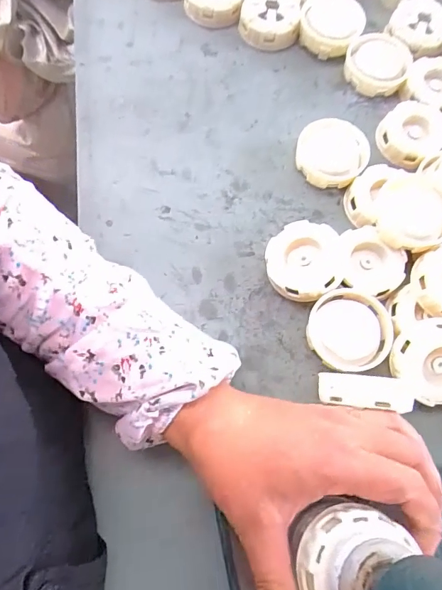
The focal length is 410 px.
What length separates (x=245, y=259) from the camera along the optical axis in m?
0.35

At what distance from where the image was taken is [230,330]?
332 millimetres

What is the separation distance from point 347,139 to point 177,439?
0.30 meters

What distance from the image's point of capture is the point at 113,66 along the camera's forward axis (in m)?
0.40

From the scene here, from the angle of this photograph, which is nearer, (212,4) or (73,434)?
(73,434)

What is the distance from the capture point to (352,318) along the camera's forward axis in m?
0.33

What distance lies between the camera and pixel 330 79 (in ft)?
1.40

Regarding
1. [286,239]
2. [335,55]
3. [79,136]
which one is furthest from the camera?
[335,55]

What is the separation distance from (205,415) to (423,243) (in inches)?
8.92

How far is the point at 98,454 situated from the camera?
0.30 metres

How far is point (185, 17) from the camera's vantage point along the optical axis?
43.5 centimetres

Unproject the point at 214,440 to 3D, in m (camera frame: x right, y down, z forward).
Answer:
(-0.003, 0.081, 0.231)

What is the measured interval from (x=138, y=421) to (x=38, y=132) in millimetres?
622

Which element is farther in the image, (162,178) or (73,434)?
(162,178)

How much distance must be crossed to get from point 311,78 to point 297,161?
0.12 m

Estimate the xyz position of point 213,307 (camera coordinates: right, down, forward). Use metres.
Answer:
(-0.006, 0.010, 0.337)

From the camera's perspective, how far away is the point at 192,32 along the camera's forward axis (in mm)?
428

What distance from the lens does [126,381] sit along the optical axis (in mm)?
245

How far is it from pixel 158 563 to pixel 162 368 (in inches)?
6.18

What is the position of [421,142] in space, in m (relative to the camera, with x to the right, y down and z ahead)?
(0.192, -0.146, 0.396)

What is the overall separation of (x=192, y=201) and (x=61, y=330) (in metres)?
0.17

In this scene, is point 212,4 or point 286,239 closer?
point 286,239

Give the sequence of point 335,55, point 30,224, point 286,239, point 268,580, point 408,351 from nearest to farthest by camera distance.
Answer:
point 268,580, point 30,224, point 408,351, point 286,239, point 335,55
